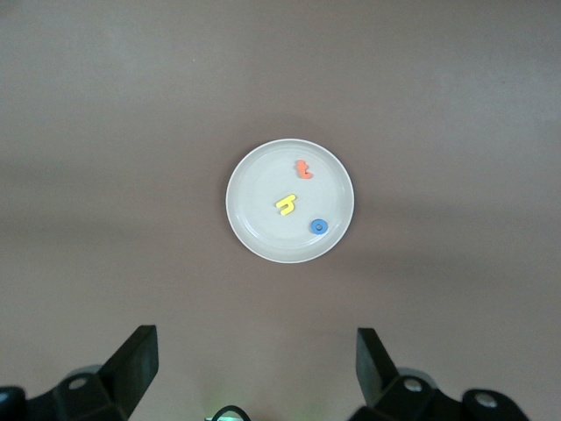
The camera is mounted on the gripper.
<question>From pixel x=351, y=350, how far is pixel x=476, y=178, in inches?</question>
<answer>14.6</answer>
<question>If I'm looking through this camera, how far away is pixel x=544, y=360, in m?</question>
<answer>0.629</answer>
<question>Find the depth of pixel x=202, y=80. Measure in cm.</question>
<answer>50.2</answer>
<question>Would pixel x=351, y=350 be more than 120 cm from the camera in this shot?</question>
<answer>No.</answer>
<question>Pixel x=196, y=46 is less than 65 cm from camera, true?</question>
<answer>Yes.</answer>
